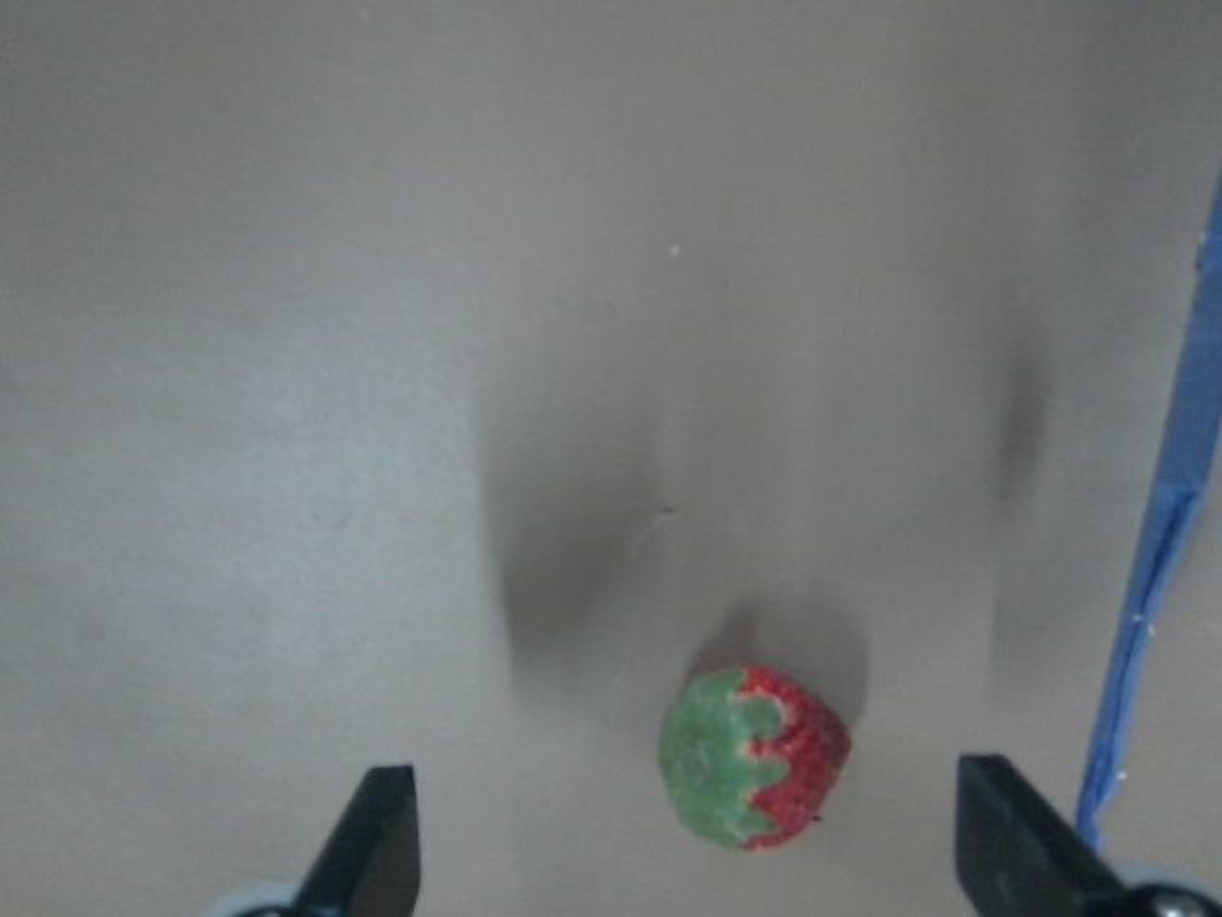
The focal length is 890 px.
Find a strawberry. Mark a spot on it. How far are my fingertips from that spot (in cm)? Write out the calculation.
Where the fingertips would meet: at (680, 781), depth ≈ 16.0 cm
Strawberry: at (753, 753), depth ≈ 15.8 cm
Ahead = object depth - fingertip depth = 15.8 - 16.0 = -0.2 cm
Right of the fingertips ≈ 1.3 cm
Down from the fingertips ≈ -0.6 cm
Total distance = √(ahead² + right² + down²) = √((-0.2)² + 1.3² + (-0.6)²) = 1.4 cm
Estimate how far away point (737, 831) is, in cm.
16.1
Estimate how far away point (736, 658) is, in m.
0.170
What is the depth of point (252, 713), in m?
0.173
